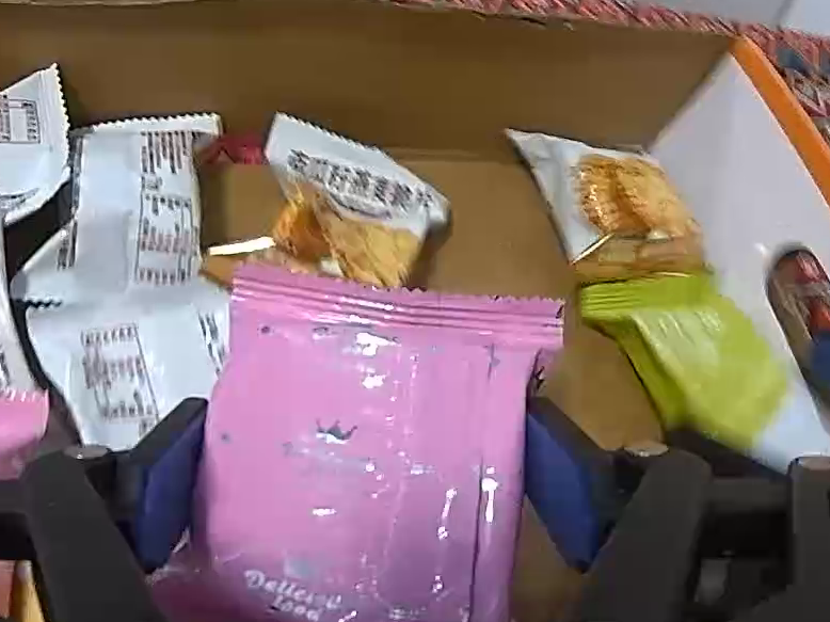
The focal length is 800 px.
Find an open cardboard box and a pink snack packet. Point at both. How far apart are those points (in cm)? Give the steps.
Open cardboard box: pixel (271, 54), depth ~ 25.3 cm
Pink snack packet: pixel (378, 449), depth ~ 13.5 cm
Offset across the image ~ 9.9 cm
Depth offset = 25.3 - 13.5 = 11.8 cm
Straight-line distance = sqrt(offset across the image**2 + depth offset**2) = sqrt(9.9**2 + 11.8**2) = 15.4 cm
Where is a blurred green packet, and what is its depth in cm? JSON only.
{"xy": [698, 353], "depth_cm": 22.9}
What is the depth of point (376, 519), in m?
0.126
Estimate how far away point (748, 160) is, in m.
0.262
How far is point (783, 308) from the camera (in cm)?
24.0
